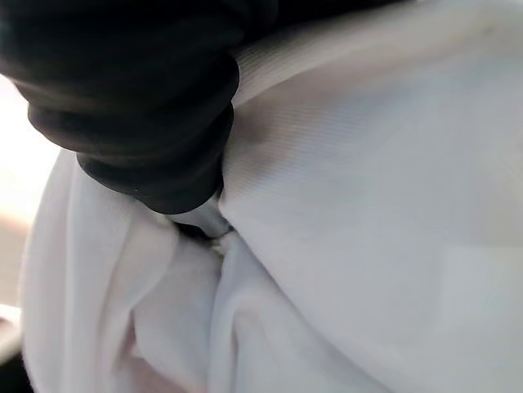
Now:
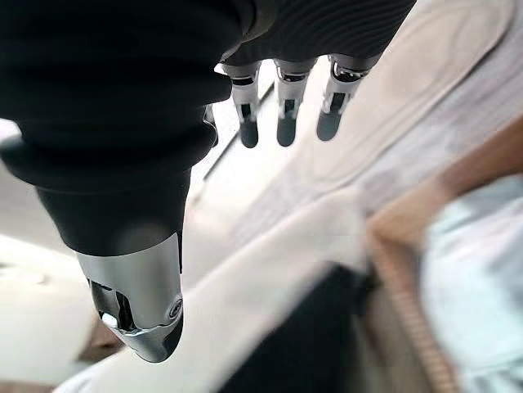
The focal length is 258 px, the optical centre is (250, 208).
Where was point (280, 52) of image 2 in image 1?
moved
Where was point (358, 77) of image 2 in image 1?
moved
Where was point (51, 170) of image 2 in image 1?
on the gripper
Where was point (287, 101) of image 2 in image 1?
moved
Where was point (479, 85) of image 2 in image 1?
hidden
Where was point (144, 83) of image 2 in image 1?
on the gripper
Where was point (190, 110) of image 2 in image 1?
on the gripper
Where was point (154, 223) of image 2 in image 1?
on the gripper
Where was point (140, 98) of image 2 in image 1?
on the gripper
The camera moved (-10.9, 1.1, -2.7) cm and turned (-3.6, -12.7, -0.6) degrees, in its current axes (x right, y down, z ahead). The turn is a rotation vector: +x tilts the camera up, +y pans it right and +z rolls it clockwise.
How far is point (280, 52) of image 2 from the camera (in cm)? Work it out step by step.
Same point in image 1: it moved, so can't triangulate
Estimated depth ≈ 9.6 cm
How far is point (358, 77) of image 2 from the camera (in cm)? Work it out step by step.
Same point in image 1: it moved, so can't triangulate
Estimated depth ≈ 11.8 cm
